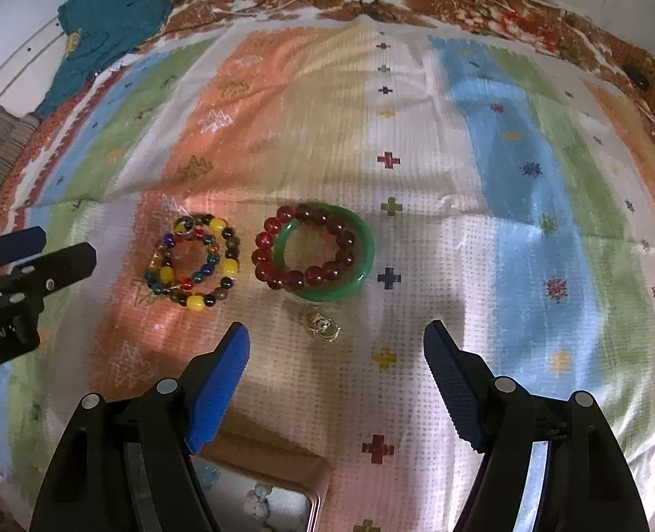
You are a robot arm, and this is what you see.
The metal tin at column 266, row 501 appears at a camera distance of 141 millimeters.
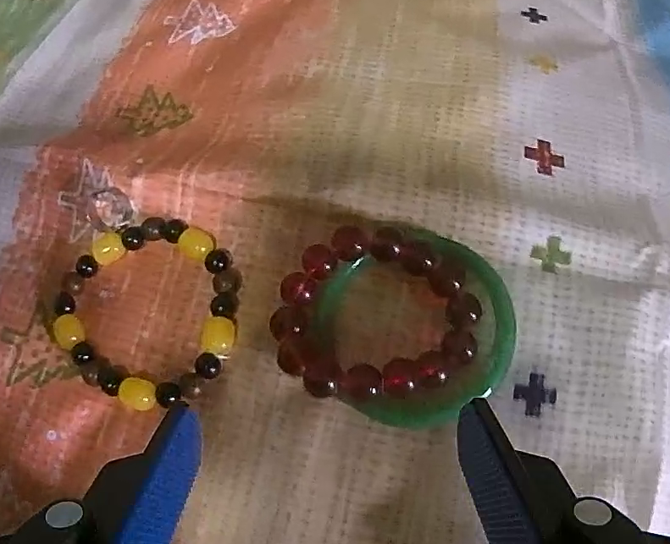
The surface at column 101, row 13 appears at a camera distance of 274 millimeters.
